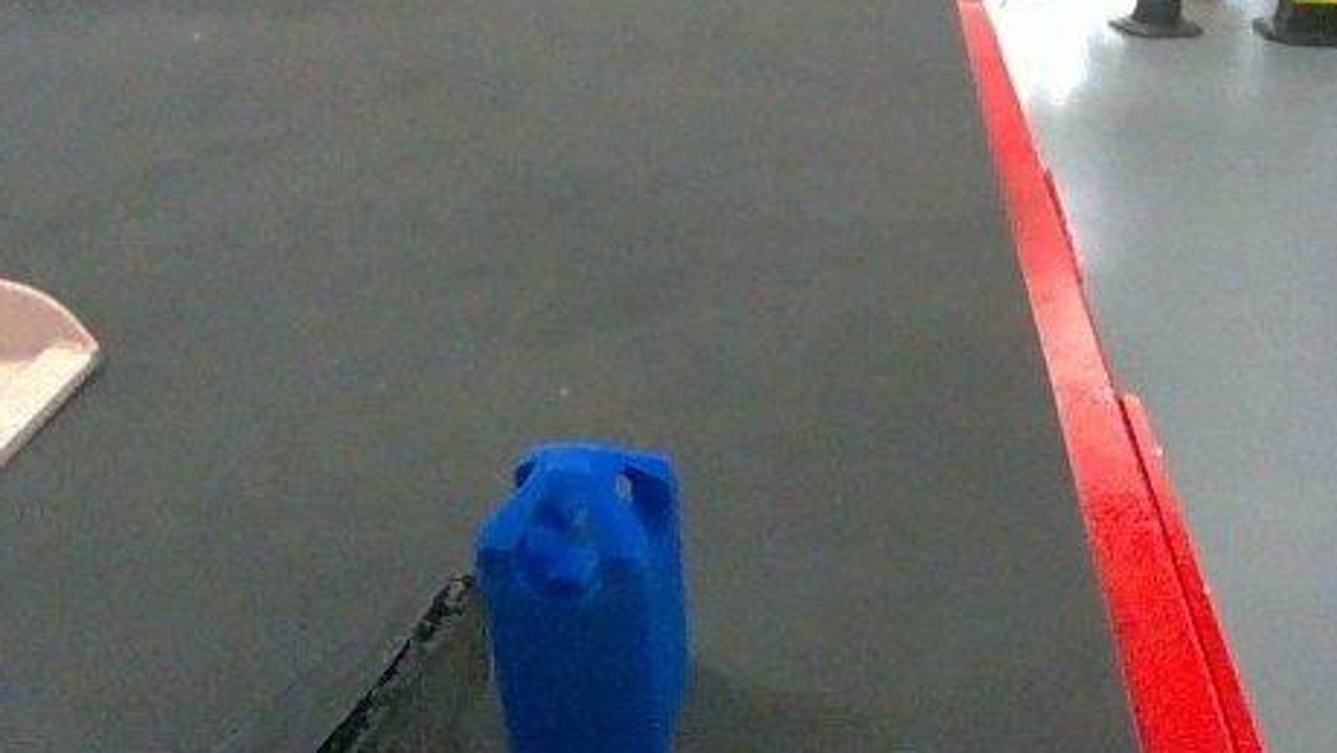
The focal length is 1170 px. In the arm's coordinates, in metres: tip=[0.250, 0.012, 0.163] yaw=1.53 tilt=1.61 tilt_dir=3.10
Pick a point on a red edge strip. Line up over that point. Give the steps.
Red edge strip: pixel (1193, 713)
Spot straight below the gripper: below the image
Error right in the image ≈ 0.106 m
Error up in the image ≈ 0.185 m
Image right, in the arm's axes = (cos(yaw), sin(yaw)) = (cos(1.53), sin(1.53)) = (0.041, 0.999)
Image up, in the arm's axes = (-sin(yaw), cos(yaw)) = (-0.999, 0.041)
Move = error right × image right + error up × image up = 0.106 × (0.041, 0.999) + 0.185 × (-0.999, 0.041) = (-0.180, 0.113) m
Goal = tip + move = (0.250, 0.012) + (-0.180, 0.113) = (0.070, 0.125) m
Length of the move = √((-0.180)² + 0.113²) = 0.213 m
Lined up to begin with (within 0.02 m)? 0.213 ≥ 0.02, so no
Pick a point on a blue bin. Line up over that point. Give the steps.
Blue bin: pixel (579, 553)
Spot straight below the gripper: below the image
Error right in the image ≈ -0.075 m
Error up in the image ≈ 0.159 m
Image right, in the arm's axes = (cos(yaw), sin(yaw)) = (cos(1.53), sin(1.53)) = (0.041, 0.999)
Image up, in the arm's axes = (-sin(yaw), cos(yaw)) = (-0.999, 0.041)
Move = error right × image right + error up × image up = -0.075 × (0.041, 0.999) + 0.159 × (-0.999, 0.041) = (-0.162, -0.068) m
Goal = tip + move = (0.250, 0.012) + (-0.162, -0.068) = (0.088, -0.056) m
Length of the move = √((-0.162)² + (-0.068)²) = 0.176 m
Lined up to begin with (within 0.02 m)? 0.176 ≥ 0.02, so no
